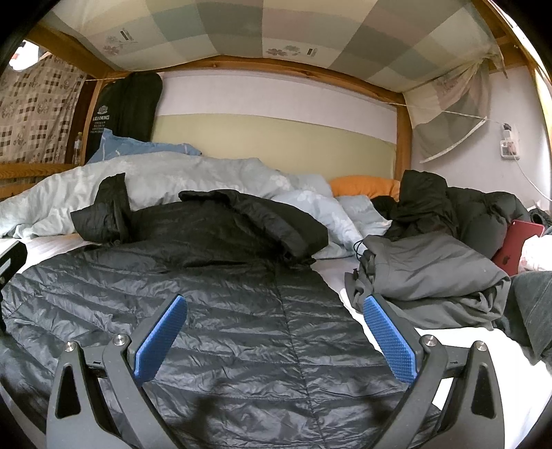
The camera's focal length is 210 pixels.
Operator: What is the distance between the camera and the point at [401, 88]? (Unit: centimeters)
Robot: 84.9 centimeters
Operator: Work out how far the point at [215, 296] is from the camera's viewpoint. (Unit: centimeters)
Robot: 26.5 centimeters
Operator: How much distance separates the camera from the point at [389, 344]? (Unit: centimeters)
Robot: 7.8 centimeters
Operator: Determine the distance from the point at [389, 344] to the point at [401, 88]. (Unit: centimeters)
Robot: 133.1 centimeters
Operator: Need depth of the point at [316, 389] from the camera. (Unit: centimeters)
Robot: 14.1 centimeters
